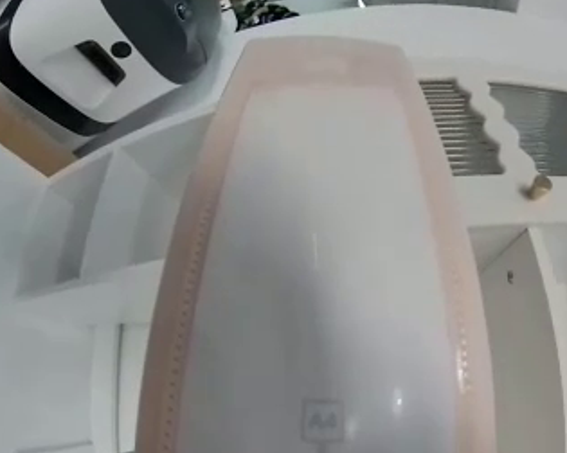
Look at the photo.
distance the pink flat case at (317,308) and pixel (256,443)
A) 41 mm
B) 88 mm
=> A
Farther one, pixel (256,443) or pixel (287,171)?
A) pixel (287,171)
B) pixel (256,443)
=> A
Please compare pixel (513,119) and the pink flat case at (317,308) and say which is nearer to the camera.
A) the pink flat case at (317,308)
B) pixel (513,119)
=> A
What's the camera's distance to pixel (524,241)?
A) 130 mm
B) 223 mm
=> B
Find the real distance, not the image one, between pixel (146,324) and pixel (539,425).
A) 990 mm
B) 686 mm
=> B
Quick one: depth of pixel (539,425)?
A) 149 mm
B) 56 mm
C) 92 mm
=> A
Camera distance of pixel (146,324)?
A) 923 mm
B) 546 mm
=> B
